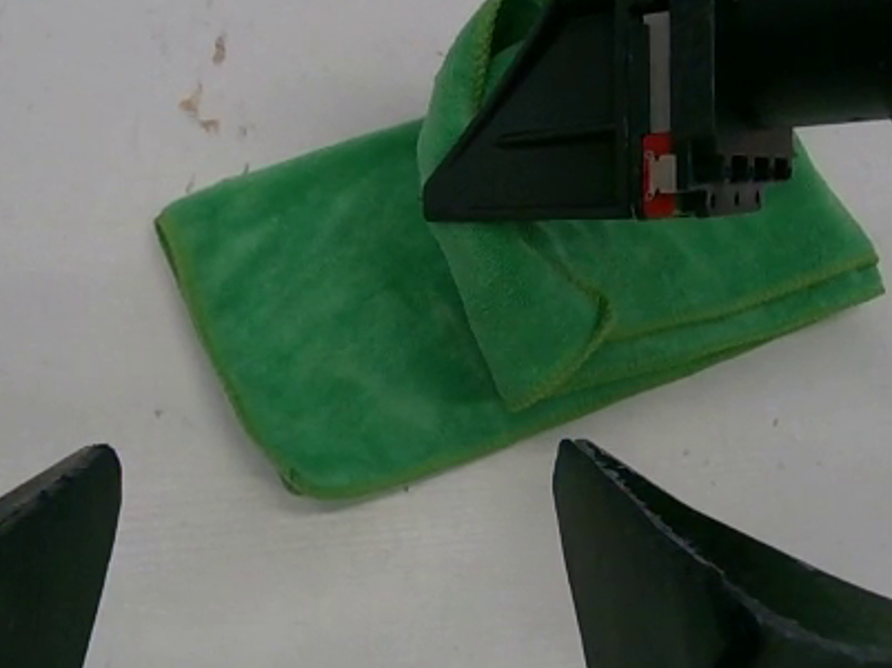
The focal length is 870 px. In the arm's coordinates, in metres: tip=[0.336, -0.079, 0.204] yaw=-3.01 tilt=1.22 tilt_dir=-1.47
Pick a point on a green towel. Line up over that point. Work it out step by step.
Green towel: pixel (384, 345)
Going straight down, the gripper lands at: (314, 564)
Error right in the picture ≈ 0.027 m
Error up in the picture ≈ 0.086 m
Picture right, in the arm's axes = (cos(yaw), sin(yaw)) = (cos(-3.01), sin(-3.01)) = (-0.991, -0.131)
Picture up, in the arm's axes = (-sin(yaw), cos(yaw)) = (0.131, -0.991)
Move = error right × picture right + error up × picture up = 0.027 × (-0.991, -0.131) + 0.086 × (0.131, -0.991) = (-0.015, -0.089) m
Goal = tip + move = (0.336, -0.079) + (-0.015, -0.089) = (0.321, -0.168) m
Distance to move = √((-0.015)² + (-0.089)²) = 0.090 m
Lined up before the move (within 0.02 m)? 0.090 ≥ 0.02, so no
